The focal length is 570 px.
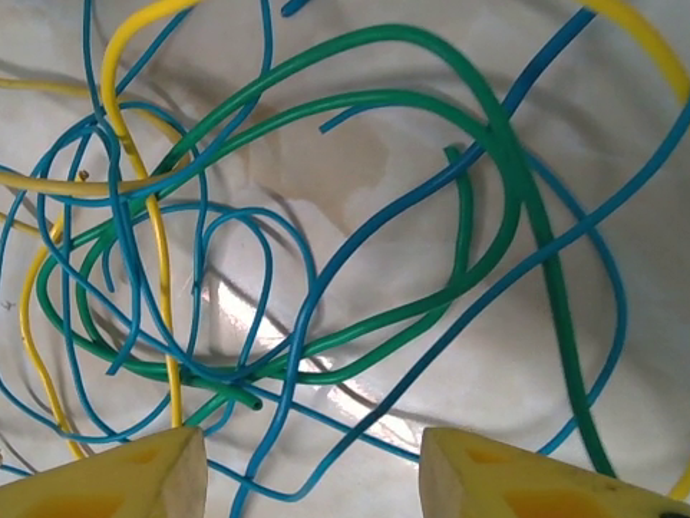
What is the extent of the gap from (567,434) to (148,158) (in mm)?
128

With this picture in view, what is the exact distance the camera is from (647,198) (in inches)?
4.48

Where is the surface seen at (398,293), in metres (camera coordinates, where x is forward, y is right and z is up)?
(0.136, 0.012, -0.008)

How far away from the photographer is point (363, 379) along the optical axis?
5.60 inches

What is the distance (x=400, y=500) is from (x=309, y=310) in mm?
55

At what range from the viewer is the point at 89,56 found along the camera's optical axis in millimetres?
160

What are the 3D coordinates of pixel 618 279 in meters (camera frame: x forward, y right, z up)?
(0.118, 0.055, -0.004)

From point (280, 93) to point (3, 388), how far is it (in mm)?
146

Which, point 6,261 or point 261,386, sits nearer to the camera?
point 261,386

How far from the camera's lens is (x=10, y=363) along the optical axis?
0.633 feet

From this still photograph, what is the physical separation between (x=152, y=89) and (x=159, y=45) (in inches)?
0.48

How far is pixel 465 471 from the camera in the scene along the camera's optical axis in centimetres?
7.6

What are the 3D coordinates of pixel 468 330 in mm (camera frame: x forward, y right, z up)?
(131, 28, -16)

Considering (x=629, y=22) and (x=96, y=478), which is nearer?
(x=96, y=478)

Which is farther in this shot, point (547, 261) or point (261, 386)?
point (261, 386)

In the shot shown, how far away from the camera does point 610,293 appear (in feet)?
0.390

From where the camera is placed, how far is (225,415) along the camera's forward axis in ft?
0.510

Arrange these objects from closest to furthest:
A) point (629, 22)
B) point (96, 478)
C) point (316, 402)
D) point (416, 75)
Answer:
point (96, 478) < point (629, 22) < point (416, 75) < point (316, 402)

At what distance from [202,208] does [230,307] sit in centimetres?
2.8

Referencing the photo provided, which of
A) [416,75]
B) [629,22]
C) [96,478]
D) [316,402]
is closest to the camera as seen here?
[96,478]

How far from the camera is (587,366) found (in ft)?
0.402

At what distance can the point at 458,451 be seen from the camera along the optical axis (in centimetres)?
8.2
